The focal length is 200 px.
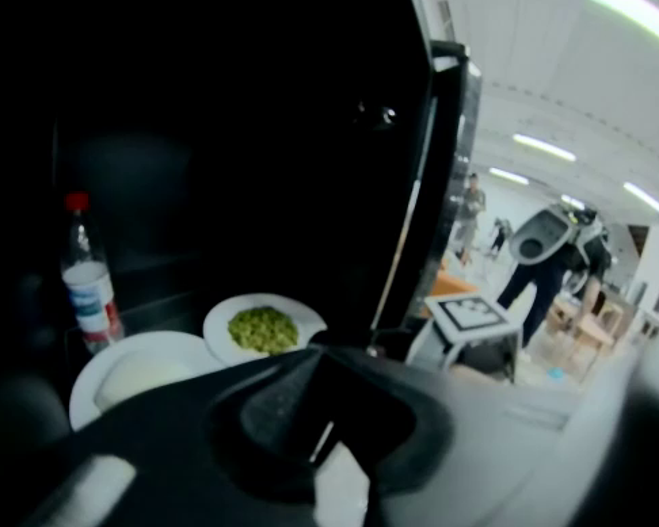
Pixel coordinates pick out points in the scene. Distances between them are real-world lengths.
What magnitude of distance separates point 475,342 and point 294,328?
207mm

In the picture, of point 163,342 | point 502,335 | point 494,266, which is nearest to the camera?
point 502,335

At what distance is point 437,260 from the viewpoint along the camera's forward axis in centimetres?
24.6

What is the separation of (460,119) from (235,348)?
1.169ft

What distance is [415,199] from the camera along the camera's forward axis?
0.237 meters

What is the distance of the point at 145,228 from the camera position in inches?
9.41

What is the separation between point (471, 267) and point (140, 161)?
10.451ft

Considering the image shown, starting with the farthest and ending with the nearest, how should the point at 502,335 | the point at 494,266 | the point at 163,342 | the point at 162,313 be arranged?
the point at 494,266 > the point at 162,313 > the point at 163,342 > the point at 502,335

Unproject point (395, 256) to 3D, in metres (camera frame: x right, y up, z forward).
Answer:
(0.087, 0.008, 0.264)

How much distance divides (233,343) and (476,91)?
1.347ft

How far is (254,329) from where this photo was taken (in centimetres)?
24.1

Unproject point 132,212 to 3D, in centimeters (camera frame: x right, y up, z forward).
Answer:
(-28.0, 6.9, 21.4)

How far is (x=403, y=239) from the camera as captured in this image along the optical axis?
0.842 feet

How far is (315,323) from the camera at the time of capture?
28.7cm

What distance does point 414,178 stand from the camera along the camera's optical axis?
220 mm

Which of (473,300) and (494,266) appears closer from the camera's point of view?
(473,300)

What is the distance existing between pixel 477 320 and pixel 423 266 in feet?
0.326

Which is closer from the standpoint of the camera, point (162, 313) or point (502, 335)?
point (502, 335)

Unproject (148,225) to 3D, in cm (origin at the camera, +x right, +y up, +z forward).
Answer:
(-27.2, 5.3, 24.1)

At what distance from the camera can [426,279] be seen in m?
0.251

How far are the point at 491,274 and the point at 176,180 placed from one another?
10.904 ft

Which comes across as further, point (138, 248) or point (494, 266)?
point (494, 266)

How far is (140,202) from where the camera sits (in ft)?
0.720
